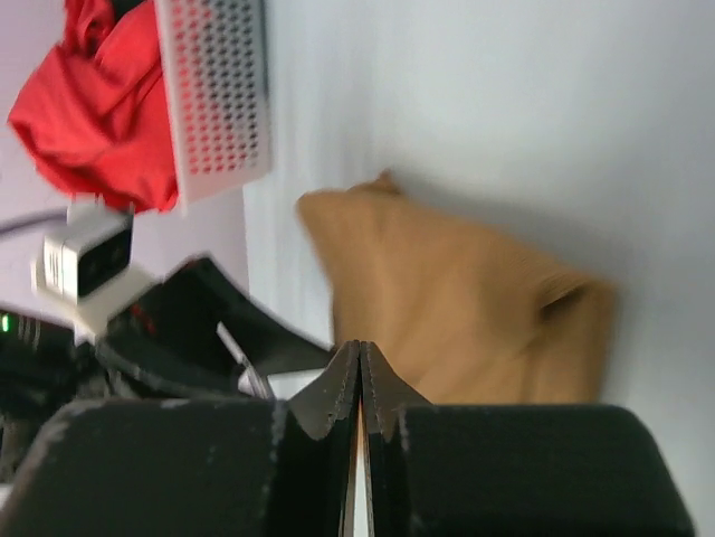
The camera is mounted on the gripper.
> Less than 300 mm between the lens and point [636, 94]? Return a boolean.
True
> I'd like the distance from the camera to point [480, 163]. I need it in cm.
20.2
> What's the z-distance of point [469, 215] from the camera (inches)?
8.4
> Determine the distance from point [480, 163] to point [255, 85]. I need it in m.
0.330
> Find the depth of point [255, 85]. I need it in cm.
44.9
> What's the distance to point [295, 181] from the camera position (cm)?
44.1
